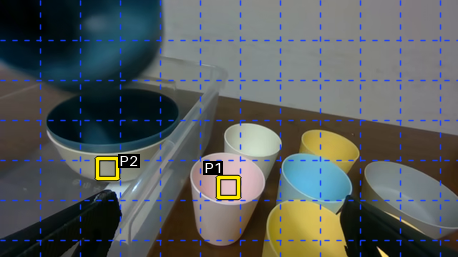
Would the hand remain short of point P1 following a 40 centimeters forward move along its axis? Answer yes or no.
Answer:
no
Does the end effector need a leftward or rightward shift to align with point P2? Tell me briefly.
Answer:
Easy: left.
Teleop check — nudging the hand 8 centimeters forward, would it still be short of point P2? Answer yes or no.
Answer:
yes
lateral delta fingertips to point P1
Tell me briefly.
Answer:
About 0.1 centimeters to the right.
